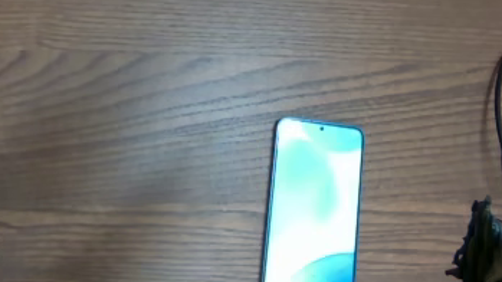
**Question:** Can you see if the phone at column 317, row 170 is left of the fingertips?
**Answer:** no

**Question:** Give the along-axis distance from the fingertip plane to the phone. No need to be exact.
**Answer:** 24 centimetres

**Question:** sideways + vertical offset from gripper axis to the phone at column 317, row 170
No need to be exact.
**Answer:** 9 centimetres to the right, 16 centimetres down

